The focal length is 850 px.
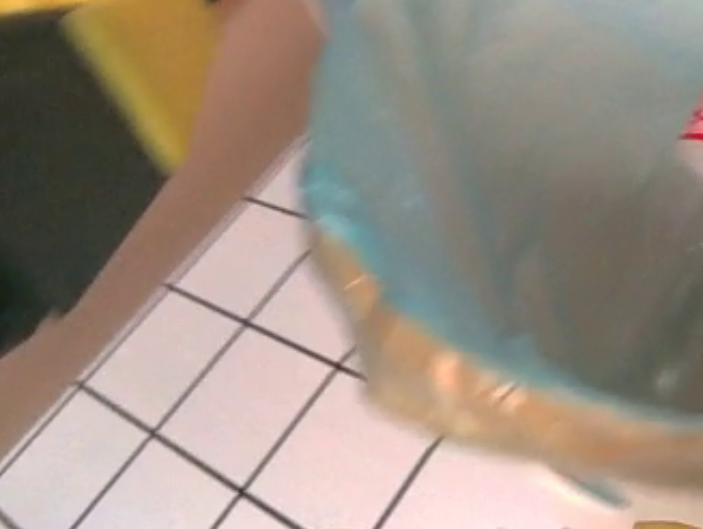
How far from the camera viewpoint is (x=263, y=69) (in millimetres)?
824

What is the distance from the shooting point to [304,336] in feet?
2.009

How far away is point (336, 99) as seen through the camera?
0.234 metres

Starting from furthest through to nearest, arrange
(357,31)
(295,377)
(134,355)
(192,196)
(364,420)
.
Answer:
(192,196) > (134,355) > (295,377) > (364,420) > (357,31)

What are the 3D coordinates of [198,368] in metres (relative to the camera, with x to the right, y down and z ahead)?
(-0.108, 0.075, 0.638)

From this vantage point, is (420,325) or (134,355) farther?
(134,355)

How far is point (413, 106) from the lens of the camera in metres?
0.254

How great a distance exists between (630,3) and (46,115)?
0.225 meters

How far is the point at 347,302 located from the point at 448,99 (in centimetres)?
11.1

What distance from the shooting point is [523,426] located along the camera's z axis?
0.146m

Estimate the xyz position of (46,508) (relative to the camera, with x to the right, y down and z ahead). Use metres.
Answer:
(-0.205, 0.166, 0.614)

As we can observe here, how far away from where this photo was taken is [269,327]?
0.635 meters

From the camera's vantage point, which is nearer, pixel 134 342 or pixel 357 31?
pixel 357 31

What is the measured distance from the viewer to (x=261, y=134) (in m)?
0.839

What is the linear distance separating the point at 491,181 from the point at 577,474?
0.155 metres

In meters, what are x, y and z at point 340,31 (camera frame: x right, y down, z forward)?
(-0.003, -0.068, 0.252)

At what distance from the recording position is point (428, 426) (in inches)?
6.34

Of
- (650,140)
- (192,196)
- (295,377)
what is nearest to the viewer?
(650,140)

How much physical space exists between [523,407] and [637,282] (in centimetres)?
17.8

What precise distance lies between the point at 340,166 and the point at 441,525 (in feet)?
1.010

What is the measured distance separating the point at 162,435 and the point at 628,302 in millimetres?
396

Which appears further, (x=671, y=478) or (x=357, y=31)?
(x=357, y=31)

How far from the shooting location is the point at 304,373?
58.9 centimetres
